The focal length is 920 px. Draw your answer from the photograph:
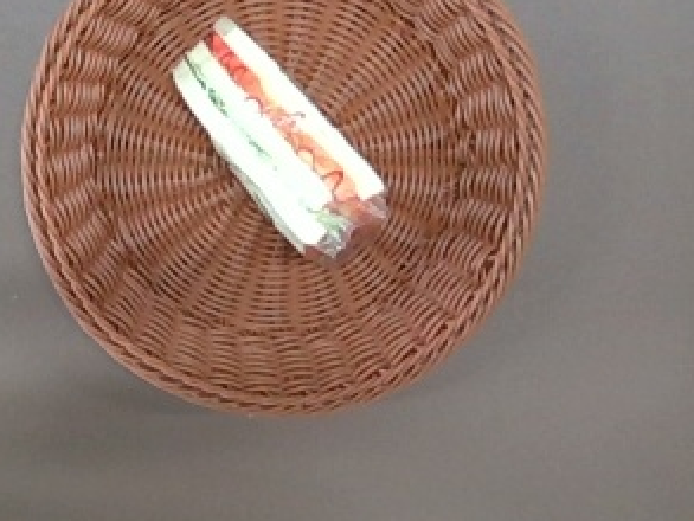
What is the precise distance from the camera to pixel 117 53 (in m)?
0.519

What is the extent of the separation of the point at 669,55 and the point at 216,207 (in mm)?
289

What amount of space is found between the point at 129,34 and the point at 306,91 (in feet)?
0.359

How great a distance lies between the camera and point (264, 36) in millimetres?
542

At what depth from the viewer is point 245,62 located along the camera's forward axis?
0.515 m

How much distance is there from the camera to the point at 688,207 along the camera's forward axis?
0.610 m

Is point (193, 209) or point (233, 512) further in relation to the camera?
point (233, 512)

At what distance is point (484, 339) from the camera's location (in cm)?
60.9

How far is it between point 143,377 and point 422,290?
18.5cm

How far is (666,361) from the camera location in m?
0.630

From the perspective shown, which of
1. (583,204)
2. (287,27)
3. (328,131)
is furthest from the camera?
(583,204)

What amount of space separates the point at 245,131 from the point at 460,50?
0.131 metres

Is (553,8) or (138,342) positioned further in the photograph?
(553,8)

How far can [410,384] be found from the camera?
609 mm

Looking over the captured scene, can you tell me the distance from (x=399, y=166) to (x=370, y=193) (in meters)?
0.072

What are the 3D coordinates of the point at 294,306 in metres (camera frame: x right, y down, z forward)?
(-0.034, 0.029, 0.574)

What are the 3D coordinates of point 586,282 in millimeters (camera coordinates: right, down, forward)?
(150, 15, 611)

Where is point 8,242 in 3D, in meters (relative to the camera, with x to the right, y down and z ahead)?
(-0.212, -0.011, 0.555)

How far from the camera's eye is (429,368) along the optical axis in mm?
550

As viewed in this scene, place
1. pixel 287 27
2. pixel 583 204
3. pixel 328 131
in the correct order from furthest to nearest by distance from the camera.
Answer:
1. pixel 583 204
2. pixel 287 27
3. pixel 328 131

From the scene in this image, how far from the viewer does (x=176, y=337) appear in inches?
21.61

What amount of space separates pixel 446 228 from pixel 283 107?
0.426ft

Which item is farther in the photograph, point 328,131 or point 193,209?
point 193,209
